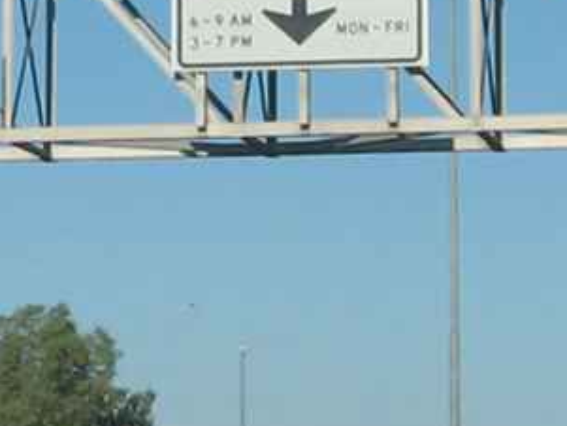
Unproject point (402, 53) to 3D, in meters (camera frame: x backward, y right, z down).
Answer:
(-28.09, 1.22, -1.63)

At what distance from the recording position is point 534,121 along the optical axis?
2849 centimetres

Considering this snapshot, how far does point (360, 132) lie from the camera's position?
2875 centimetres

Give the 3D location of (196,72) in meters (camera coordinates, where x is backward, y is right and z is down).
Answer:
(-28.60, -0.91, -1.47)

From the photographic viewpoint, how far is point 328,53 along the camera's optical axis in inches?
1111

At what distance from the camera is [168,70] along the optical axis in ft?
94.7

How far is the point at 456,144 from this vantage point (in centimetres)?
2892

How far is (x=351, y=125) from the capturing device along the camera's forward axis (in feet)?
94.4

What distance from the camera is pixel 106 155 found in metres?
29.6

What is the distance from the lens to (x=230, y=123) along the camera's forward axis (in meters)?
29.1

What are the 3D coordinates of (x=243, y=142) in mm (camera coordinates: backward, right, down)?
(-29422, -426, -760)

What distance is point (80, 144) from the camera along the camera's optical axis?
29.5m

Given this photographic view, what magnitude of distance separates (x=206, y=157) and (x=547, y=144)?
12.0ft
